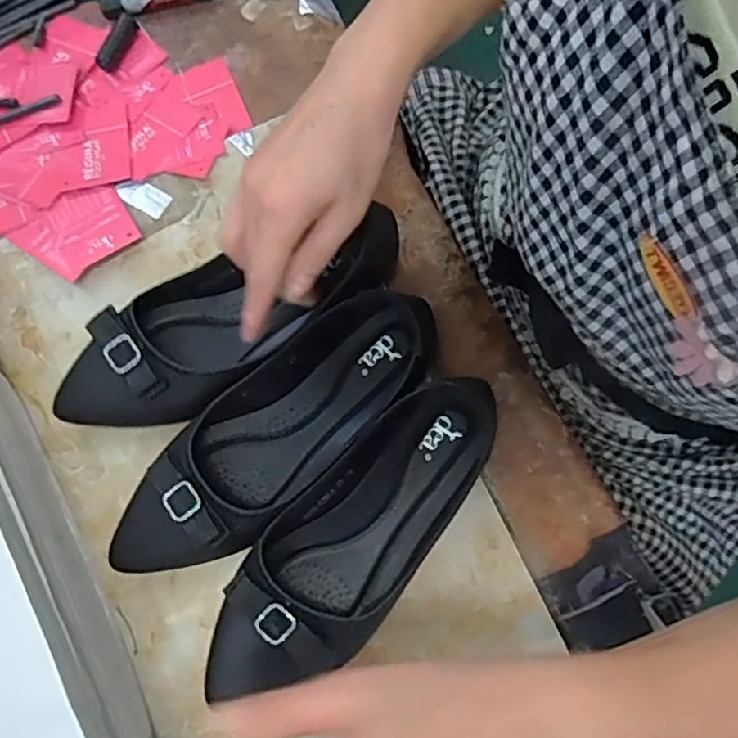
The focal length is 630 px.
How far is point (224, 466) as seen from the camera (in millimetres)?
419

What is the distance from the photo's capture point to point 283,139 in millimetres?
340

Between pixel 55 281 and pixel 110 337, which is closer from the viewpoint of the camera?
pixel 110 337

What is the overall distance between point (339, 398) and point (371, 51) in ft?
0.692

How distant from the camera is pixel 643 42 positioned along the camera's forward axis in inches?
9.32

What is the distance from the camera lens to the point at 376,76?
33.1cm

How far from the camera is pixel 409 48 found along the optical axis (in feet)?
1.121

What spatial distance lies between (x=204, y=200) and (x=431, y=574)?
31.2 centimetres

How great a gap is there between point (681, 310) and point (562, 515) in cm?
20.6

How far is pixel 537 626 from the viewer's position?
16.26 inches

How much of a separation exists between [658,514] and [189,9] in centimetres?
56.3

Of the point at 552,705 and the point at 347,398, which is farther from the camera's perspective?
the point at 347,398

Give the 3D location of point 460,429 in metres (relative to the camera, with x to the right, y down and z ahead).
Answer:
(0.061, 0.040, 0.416)

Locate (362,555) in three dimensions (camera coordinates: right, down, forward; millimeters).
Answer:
(-4, 122, 407)

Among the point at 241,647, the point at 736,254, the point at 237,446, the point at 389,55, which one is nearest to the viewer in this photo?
the point at 736,254

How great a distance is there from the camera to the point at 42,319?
0.450 metres

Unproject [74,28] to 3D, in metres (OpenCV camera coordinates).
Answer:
(-0.239, -0.276, 0.507)

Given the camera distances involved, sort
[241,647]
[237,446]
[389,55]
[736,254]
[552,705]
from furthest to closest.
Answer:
[237,446]
[241,647]
[389,55]
[552,705]
[736,254]

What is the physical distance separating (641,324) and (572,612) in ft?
0.701

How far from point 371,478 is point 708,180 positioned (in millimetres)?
265

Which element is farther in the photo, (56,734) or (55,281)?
(55,281)

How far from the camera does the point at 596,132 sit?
0.266 metres

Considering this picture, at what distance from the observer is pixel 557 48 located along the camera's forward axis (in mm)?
270
